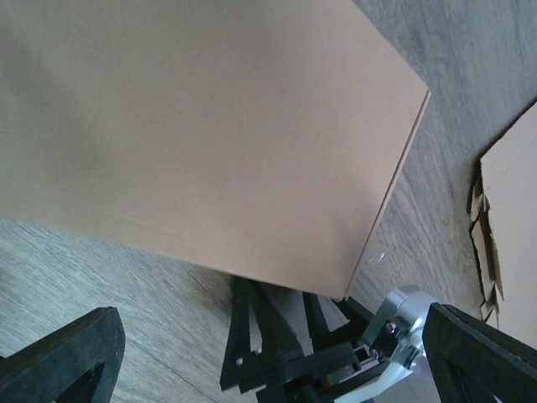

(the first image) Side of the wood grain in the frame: right.
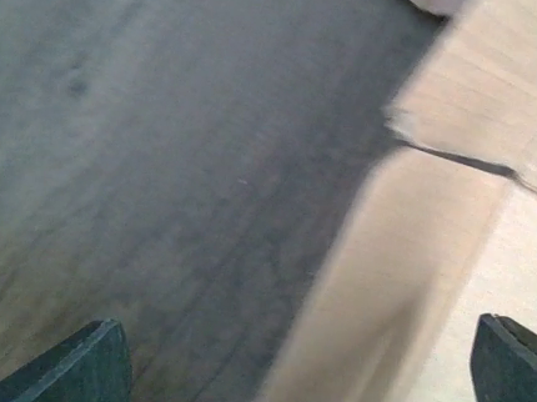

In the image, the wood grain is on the left.
